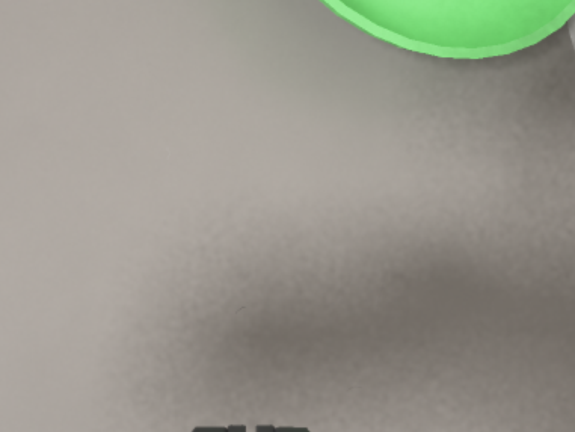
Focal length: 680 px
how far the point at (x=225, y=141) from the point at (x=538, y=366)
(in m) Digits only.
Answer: 0.120
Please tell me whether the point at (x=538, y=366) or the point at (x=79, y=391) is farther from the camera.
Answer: point at (x=538, y=366)
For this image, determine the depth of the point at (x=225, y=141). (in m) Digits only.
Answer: 0.195
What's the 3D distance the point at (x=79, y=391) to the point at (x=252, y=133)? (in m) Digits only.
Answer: 0.086
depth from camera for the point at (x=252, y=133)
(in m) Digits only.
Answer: 0.198
